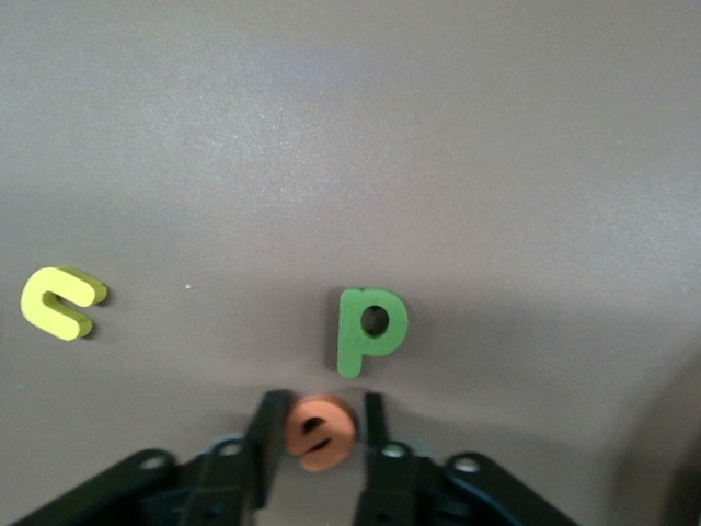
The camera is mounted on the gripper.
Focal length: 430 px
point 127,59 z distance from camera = 15.2 cm.
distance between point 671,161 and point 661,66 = 3.4 cm.
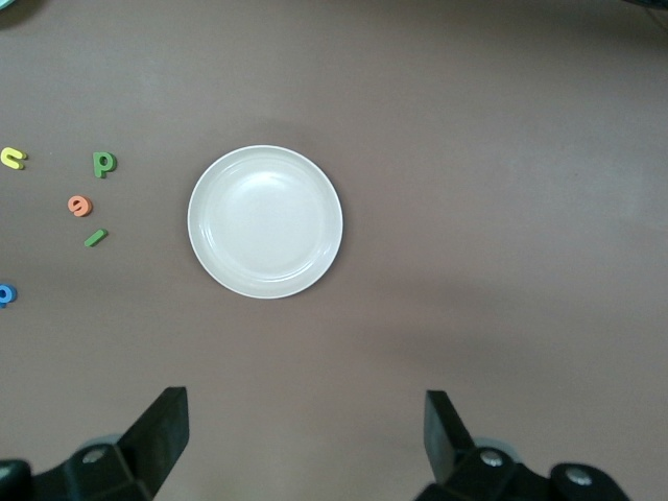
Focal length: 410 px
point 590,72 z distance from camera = 52.3 cm.
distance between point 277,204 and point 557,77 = 40.3 cm.
